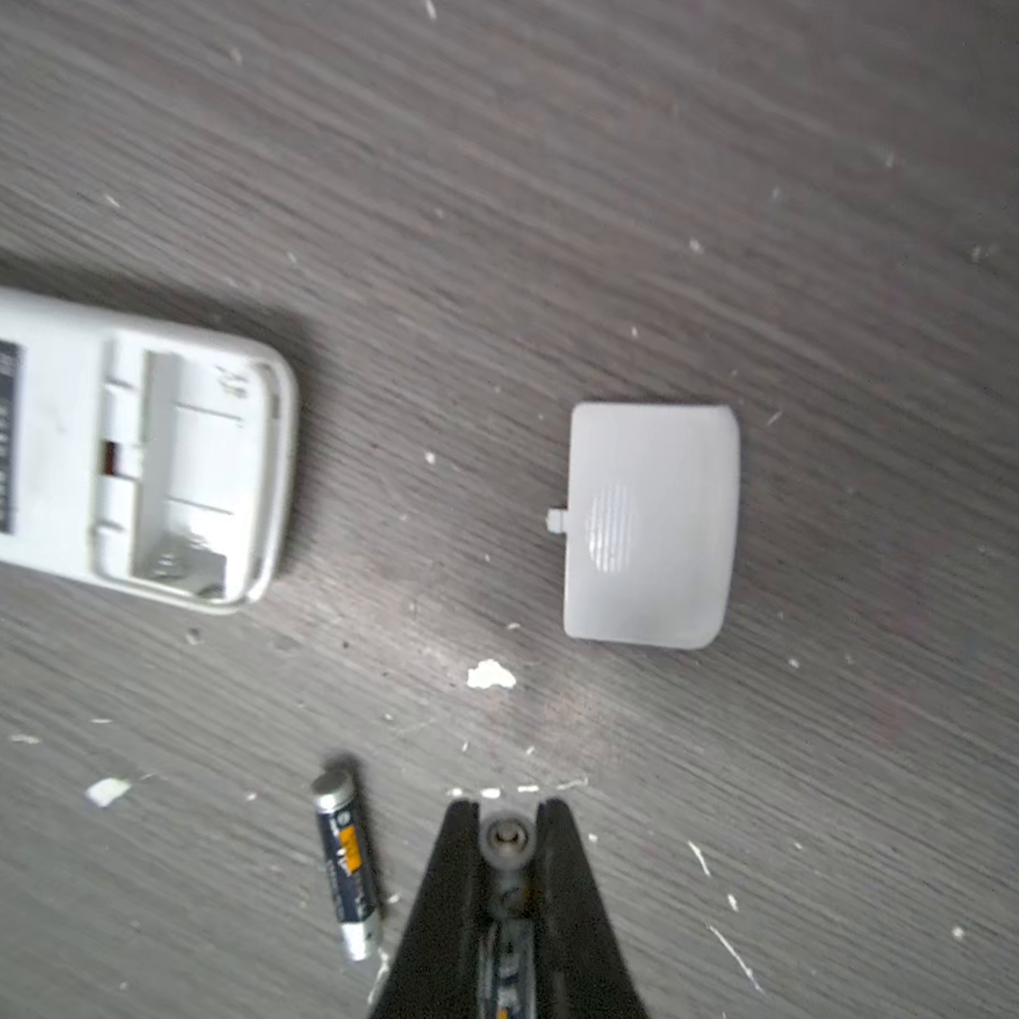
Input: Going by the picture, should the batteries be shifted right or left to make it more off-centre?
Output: Left.
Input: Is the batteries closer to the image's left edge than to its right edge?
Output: Yes.
